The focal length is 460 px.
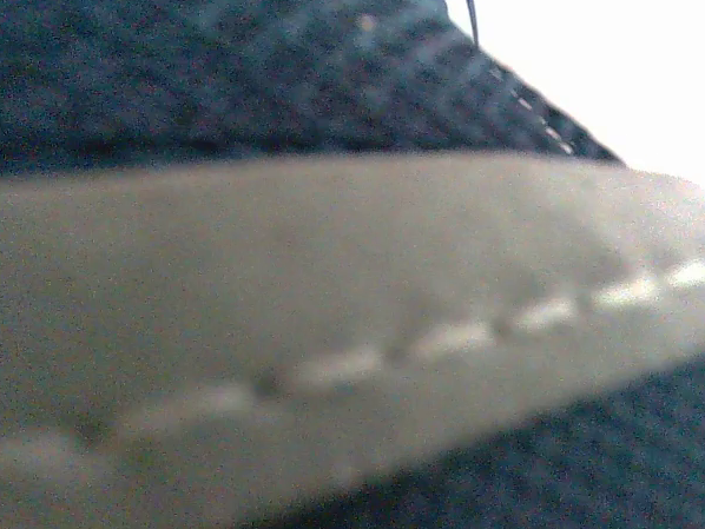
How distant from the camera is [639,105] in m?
0.474

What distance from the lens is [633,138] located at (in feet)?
1.554

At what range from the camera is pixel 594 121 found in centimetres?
49.5

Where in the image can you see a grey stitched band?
(338, 325)

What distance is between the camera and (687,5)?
1.504 ft

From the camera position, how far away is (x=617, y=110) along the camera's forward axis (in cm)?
48.4
